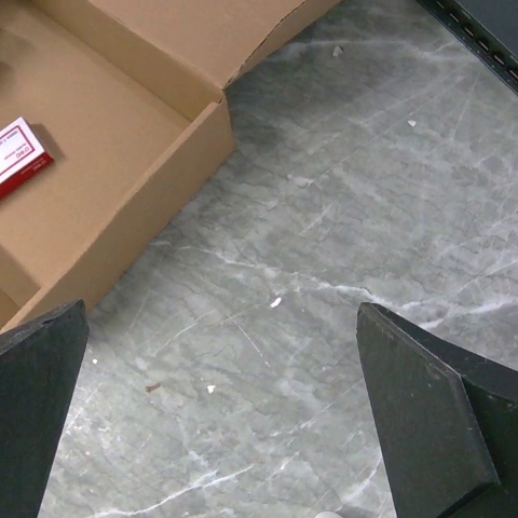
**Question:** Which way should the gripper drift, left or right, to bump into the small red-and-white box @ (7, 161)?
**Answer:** Left.

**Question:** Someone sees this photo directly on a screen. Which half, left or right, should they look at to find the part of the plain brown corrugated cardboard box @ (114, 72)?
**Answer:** Left.

